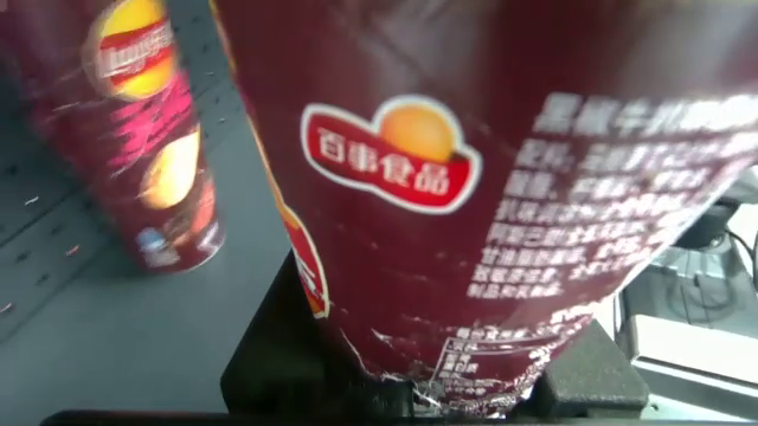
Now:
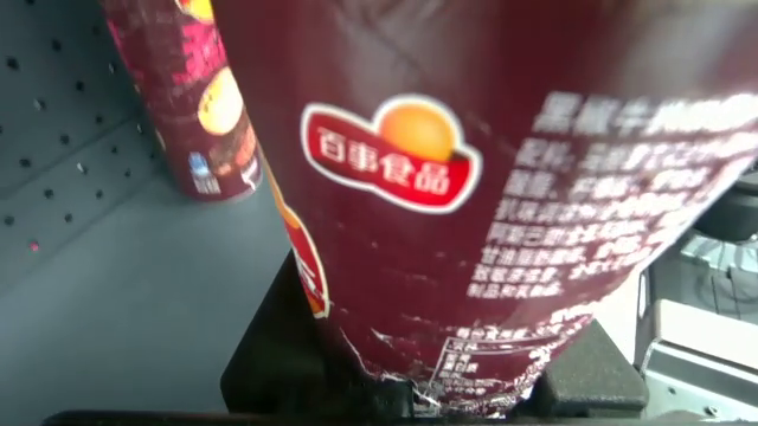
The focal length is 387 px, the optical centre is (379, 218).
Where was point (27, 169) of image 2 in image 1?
out of view
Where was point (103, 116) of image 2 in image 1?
[39, 198]
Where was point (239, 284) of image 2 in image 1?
[205, 359]
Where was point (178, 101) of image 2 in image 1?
[119, 180]
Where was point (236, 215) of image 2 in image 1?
[197, 281]
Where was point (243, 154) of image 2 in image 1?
[201, 221]
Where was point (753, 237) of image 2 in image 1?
[714, 242]
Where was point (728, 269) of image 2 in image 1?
[695, 276]
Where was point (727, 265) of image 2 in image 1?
[694, 273]
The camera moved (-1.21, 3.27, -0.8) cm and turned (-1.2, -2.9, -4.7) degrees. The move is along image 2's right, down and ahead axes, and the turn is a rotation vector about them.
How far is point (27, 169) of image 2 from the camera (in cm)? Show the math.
In image 1: out of view, so can't triangulate
Estimated depth: about 21.1 cm
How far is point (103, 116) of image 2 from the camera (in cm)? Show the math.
In image 1: (39, 198)
Lens distortion: small
With the camera's turn undone = (39, 198) rotated by (1.2, 2.9, 4.7) degrees = (75, 165)
Shift in y = 165 - 116 = 49 px
Pixels from centre = 165 - 218 = -53 px
Depth = (focal length * move down - pixels from centre * move ahead) / shift = (387 * 3.27 - (-53) * (-0.8)) / 49 = (1265.49 - 42.4) / 49 = 1223.09 / 49 = 25.0 cm
